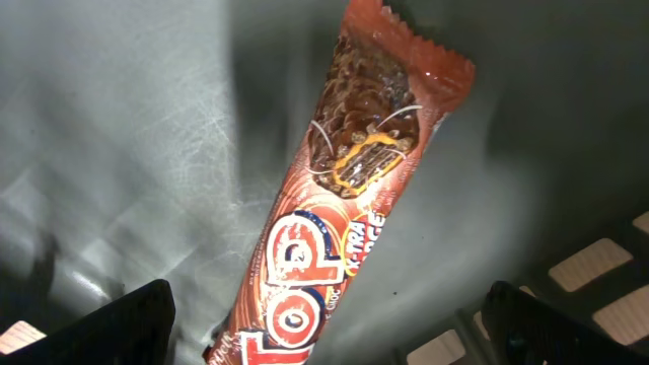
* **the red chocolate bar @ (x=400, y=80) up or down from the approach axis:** Up.
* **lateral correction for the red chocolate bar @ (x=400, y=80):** Right.
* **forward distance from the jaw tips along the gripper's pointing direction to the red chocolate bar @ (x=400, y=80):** 1.6 inches.
